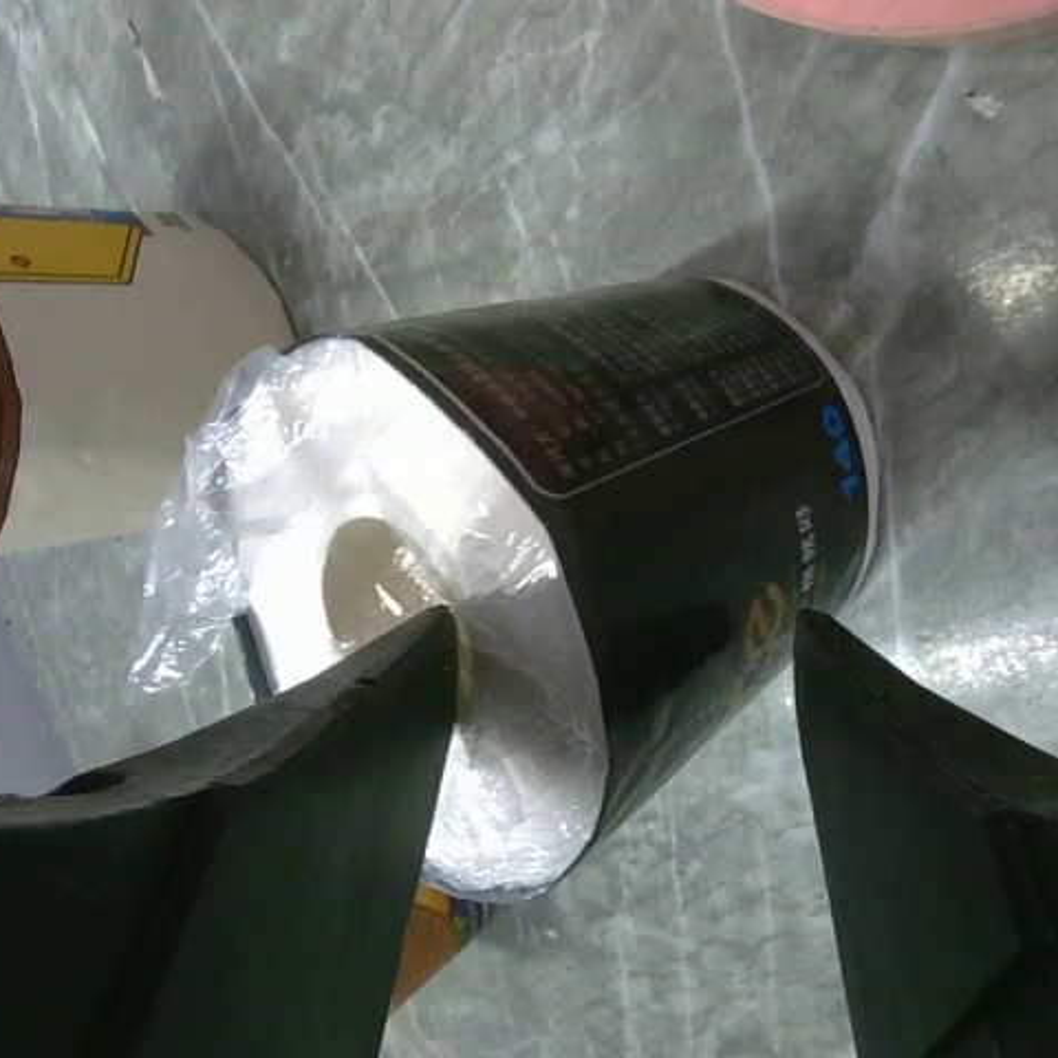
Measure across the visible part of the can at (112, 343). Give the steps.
Physical size ≈ 10.7 cm
Opposite edges: (112, 212), (112, 534)
Apparent size = 534 − 212 = 322 px
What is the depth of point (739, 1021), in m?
0.287
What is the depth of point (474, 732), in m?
0.136
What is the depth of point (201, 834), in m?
0.068
